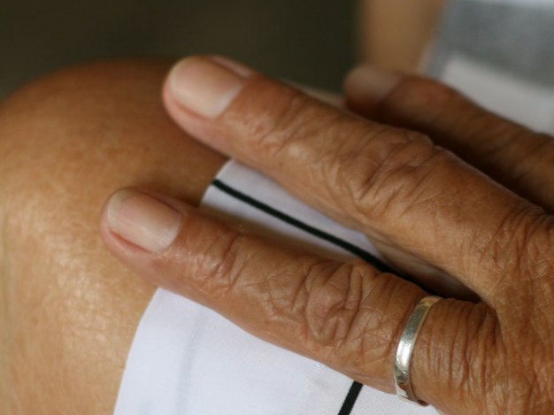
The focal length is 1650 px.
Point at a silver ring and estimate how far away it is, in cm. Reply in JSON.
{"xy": [409, 349], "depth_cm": 31.3}
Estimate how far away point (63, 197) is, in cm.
33.3
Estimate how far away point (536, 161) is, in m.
0.340
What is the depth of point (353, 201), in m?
0.328
